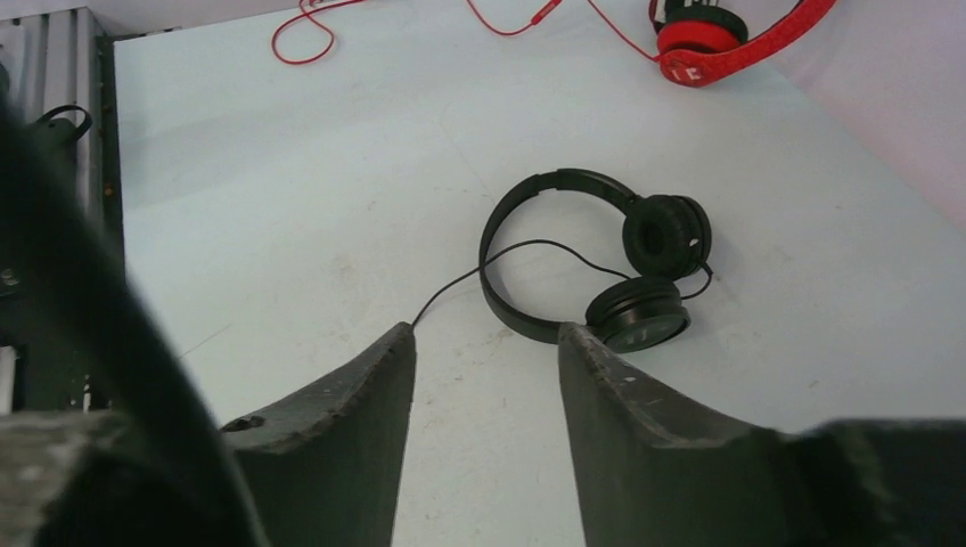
Query: Sliding the padded headset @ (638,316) straight sideways out of the frame, which way is the longer trip, right or left?
Result: Left
Query: From which side should air be blown at the padded headset to move it toward the photo's middle, left or right?
Result: Right
Query: Scanning the camera image from right to left, does the padded headband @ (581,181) show up earlier than the gripper?
Result: Yes
